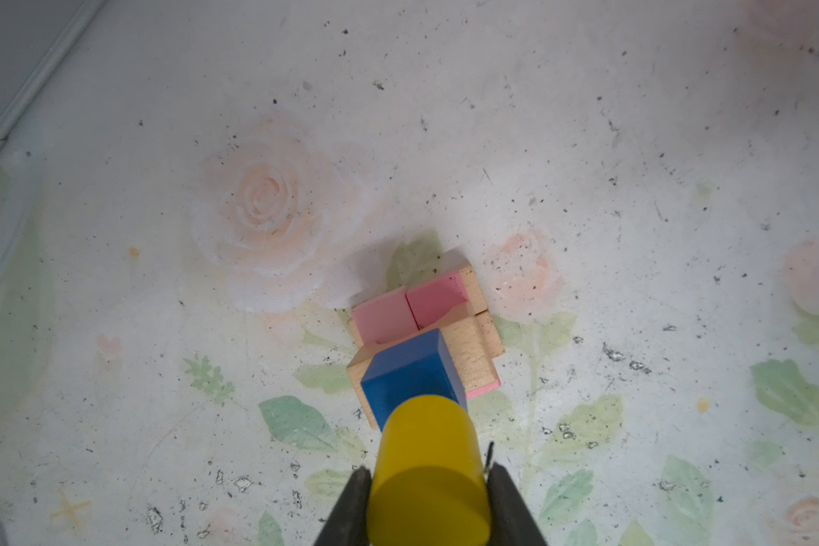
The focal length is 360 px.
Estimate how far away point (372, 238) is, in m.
0.204
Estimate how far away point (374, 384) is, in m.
0.121
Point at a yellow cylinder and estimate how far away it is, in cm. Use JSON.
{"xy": [429, 514], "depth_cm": 8.1}
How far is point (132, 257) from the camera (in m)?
0.213
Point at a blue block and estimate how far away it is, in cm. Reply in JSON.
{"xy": [412, 368], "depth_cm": 12.0}
